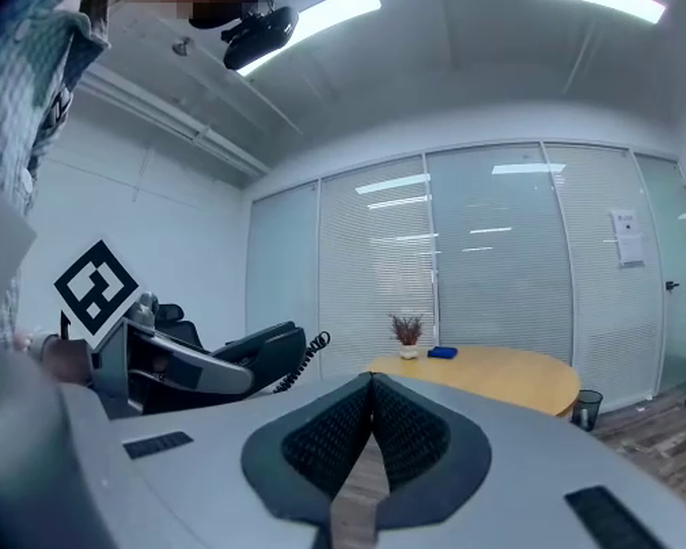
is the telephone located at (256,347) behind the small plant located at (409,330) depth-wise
No.
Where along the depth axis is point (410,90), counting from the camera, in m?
About 1.664 m.
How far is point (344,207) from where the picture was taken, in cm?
About 187.2 cm.
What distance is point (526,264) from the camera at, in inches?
About 44.1 in.
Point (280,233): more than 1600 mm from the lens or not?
Yes.
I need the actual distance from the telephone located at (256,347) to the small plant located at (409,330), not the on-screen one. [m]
About 0.995 m.
